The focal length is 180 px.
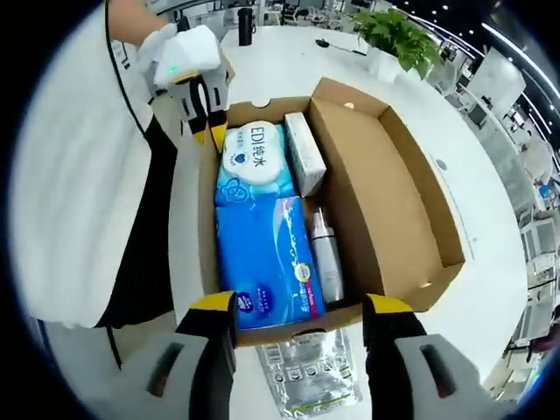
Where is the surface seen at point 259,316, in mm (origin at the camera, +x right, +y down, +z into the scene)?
(-32, 96, 152)

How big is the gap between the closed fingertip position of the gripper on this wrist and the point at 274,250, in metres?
0.062

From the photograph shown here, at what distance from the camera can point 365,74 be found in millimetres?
513

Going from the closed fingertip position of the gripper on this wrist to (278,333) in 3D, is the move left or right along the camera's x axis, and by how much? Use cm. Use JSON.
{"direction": "left", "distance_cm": 2.4}

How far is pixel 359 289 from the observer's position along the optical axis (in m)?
0.179

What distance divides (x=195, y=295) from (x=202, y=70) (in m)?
0.284

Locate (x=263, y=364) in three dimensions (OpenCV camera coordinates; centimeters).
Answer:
(-3.8, 19.4, 17.7)

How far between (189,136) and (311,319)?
382mm

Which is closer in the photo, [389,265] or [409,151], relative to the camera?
[389,265]

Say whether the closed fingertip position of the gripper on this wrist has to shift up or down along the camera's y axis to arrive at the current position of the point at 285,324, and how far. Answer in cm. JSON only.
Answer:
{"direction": "down", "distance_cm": 4.8}

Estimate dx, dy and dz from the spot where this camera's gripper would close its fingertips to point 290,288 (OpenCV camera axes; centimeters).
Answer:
(-1.3, 1.5, 3.7)

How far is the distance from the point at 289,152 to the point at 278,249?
149 millimetres

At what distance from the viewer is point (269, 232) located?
186 mm

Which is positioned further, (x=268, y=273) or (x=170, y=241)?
(x=170, y=241)

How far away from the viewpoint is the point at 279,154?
0.741 feet

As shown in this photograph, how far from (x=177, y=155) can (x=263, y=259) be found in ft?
0.941

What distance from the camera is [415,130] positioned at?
39.5 cm

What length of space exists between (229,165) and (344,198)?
0.142 m

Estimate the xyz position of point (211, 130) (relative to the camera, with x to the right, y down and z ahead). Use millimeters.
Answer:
(-113, -115, 219)

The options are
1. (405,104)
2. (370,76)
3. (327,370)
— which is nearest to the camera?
(327,370)

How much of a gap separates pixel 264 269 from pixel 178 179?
0.231 m

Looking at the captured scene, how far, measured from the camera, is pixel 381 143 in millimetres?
255

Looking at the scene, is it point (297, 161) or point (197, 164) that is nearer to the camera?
point (297, 161)

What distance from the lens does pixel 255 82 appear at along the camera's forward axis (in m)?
0.407

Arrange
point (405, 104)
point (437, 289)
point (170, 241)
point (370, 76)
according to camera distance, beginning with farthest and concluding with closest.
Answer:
point (370, 76), point (405, 104), point (170, 241), point (437, 289)

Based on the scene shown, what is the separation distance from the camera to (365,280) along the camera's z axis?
169mm

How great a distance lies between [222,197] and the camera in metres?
0.208
